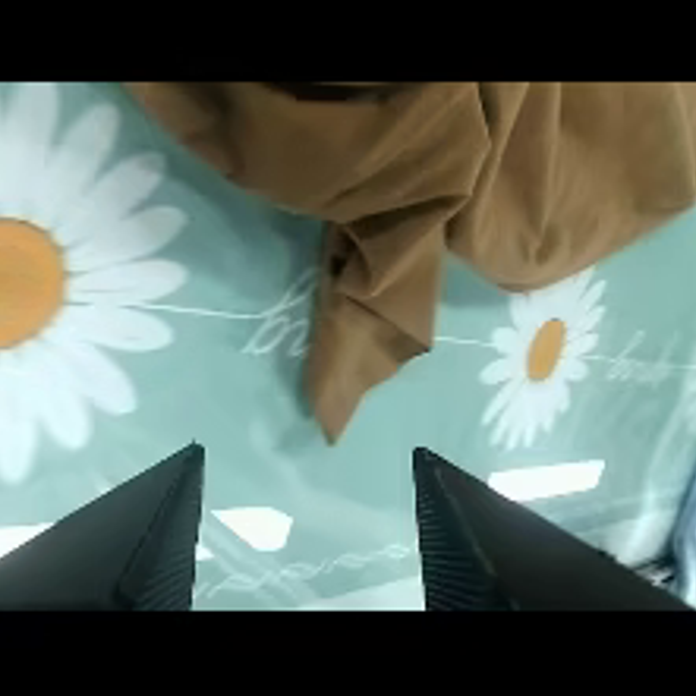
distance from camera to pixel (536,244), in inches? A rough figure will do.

15 in

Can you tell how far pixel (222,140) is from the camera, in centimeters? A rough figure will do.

24 cm

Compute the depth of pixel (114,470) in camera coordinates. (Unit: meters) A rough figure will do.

0.26 m

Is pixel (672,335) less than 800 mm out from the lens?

yes

